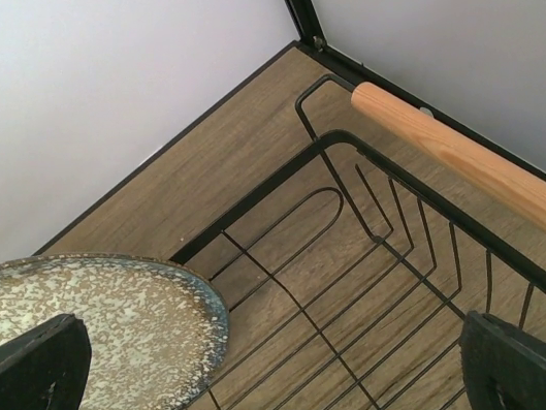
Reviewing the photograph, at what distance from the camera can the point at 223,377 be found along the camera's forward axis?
0.377 metres

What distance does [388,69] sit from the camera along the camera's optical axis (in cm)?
55.1

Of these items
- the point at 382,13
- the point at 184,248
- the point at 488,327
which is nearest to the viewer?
the point at 488,327

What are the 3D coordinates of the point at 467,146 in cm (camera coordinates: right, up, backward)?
(10.4, 3.2, -21.5)

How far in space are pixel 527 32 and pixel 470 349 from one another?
0.328 metres

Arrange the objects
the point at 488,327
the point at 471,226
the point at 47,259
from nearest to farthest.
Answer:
the point at 488,327
the point at 47,259
the point at 471,226

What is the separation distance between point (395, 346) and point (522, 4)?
0.294 meters

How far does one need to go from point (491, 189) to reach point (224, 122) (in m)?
0.444

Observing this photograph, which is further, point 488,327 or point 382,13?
point 382,13

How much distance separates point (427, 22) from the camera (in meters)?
0.414

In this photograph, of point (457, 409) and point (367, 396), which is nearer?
point (457, 409)

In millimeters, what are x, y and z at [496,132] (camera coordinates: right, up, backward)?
(249, 80, -445)

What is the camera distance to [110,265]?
24.3 centimetres

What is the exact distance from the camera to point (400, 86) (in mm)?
554

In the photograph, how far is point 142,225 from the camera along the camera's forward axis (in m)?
0.557

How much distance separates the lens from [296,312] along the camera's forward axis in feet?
1.322

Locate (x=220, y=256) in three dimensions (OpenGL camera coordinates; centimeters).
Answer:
(-6.2, -6.1, -47.7)

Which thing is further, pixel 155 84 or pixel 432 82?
pixel 155 84

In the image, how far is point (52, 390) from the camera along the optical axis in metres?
0.082

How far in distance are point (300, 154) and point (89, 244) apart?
41.7 centimetres

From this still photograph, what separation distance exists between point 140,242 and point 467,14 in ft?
1.499

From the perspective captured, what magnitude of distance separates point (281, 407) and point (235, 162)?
308mm

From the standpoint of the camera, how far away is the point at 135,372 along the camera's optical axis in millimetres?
326
